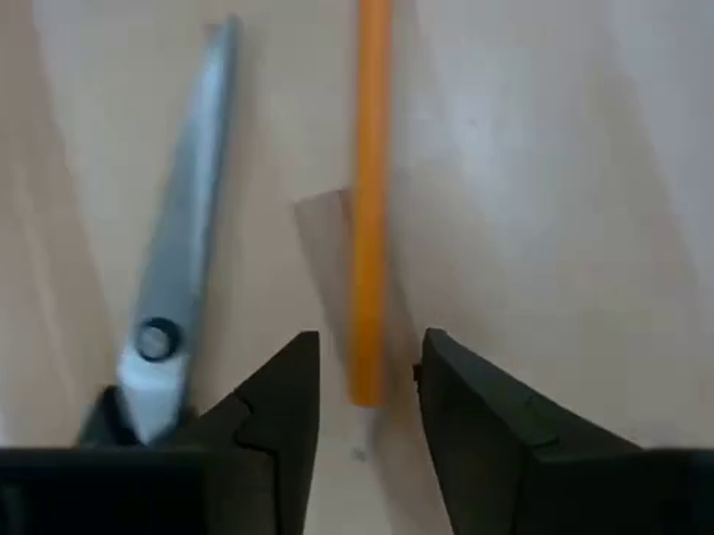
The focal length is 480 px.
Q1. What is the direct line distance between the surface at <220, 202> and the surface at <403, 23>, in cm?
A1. 6.4

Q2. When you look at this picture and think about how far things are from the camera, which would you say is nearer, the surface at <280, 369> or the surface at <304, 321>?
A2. surface at <280, 369>

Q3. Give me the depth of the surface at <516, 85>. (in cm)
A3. 12.1

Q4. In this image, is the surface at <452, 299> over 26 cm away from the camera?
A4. No.

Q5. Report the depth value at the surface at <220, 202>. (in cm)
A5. 12.0

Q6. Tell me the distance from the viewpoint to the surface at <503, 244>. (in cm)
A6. 12.1

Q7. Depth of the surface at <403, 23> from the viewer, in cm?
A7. 12.1

